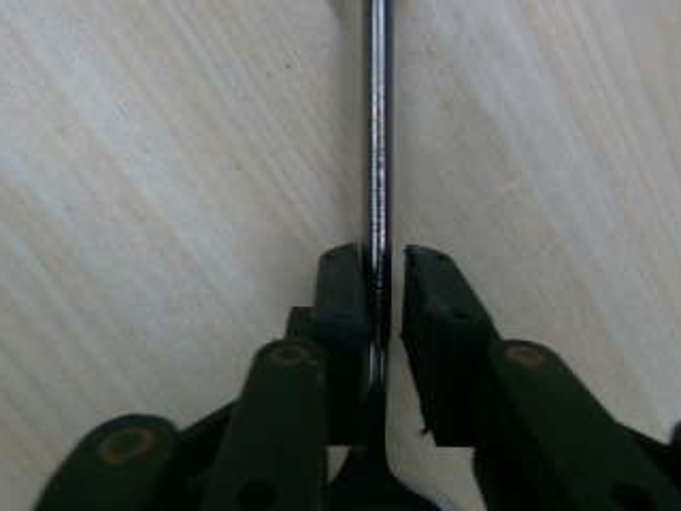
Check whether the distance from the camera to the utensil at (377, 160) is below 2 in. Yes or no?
No.
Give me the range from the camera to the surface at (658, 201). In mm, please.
Approximately 129 mm.
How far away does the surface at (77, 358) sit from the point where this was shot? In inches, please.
Approximately 4.6 in.
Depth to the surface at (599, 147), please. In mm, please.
Approximately 124 mm.
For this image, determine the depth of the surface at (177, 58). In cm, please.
Approximately 10.8 cm.
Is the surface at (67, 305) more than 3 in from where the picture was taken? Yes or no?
Yes.
